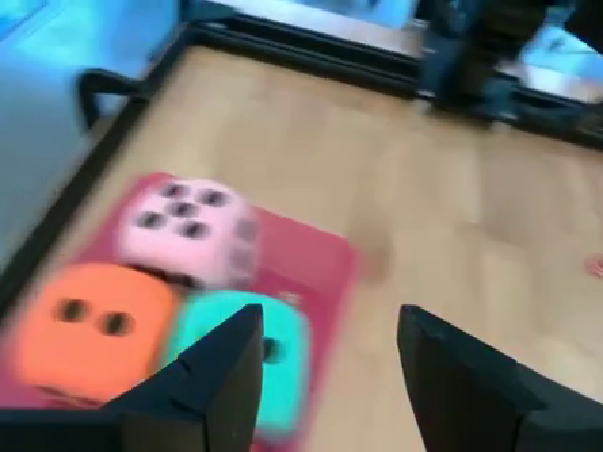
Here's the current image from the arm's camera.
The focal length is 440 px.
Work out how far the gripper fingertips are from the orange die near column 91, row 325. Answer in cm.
18.9 cm

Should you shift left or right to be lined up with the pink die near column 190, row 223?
left

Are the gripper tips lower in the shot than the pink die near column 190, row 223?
yes

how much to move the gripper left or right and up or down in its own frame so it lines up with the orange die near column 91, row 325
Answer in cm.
12.3 cm left / 7.2 cm down

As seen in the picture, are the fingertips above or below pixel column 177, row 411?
above

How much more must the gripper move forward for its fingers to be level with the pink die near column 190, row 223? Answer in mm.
186 mm

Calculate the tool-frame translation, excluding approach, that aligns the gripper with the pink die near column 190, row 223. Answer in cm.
7.6 cm left / 2.9 cm down

